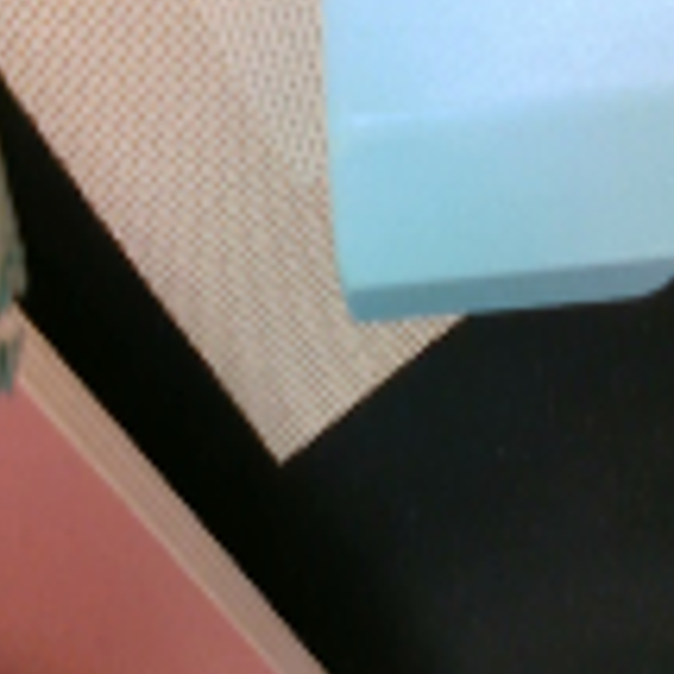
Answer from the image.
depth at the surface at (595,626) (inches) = 8.7
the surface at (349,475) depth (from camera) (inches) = 8.1
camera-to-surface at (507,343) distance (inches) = 7.4
